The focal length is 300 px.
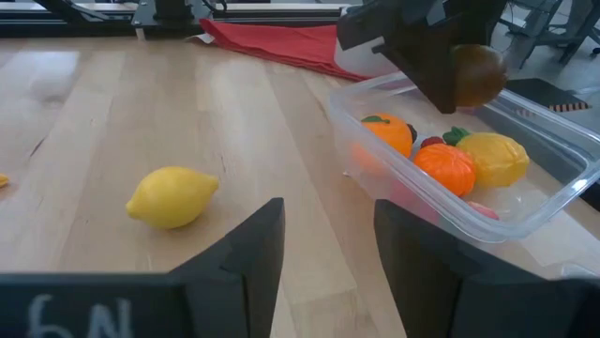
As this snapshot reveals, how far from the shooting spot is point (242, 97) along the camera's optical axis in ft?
1.234

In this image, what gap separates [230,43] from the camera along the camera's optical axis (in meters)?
0.476

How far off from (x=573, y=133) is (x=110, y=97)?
464 mm

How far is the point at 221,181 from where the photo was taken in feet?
0.878

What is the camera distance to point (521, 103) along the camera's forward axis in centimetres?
27.0

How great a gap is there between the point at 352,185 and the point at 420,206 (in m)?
0.078

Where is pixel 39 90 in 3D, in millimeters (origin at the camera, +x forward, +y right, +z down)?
(355, -306, -89)

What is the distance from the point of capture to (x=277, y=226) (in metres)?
0.088

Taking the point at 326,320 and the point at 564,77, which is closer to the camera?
the point at 326,320

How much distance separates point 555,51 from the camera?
305.7cm

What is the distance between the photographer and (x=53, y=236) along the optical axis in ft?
0.706

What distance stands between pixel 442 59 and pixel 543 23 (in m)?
3.201

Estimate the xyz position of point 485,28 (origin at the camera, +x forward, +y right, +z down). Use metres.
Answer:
(0.247, 0.152, -0.113)

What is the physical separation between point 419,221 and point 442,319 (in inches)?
1.07

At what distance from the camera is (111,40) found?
1.569ft

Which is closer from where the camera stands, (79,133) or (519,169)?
(519,169)

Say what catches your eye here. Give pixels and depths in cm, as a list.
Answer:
- fruit [476,76]: 23.5 cm
